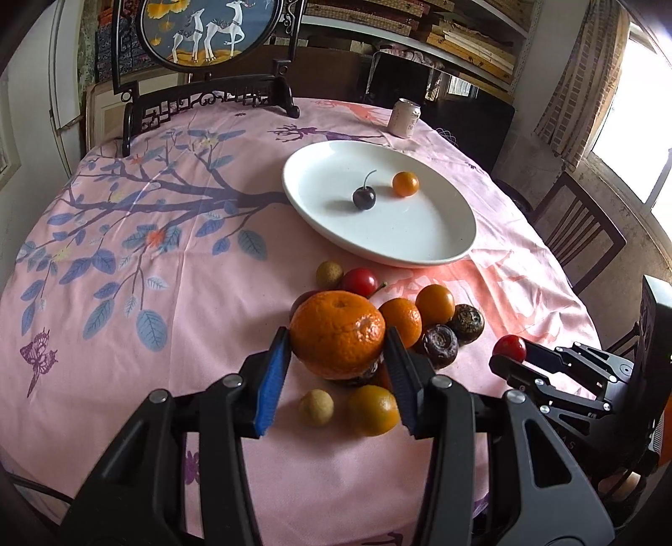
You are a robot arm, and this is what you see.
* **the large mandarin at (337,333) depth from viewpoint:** 0.103 m.
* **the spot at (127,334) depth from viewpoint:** 0.156 m.
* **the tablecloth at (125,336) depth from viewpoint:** 0.154 m.
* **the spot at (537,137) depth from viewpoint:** 1.071 m.
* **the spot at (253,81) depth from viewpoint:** 0.444 m.
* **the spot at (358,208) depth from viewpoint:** 0.306 m.
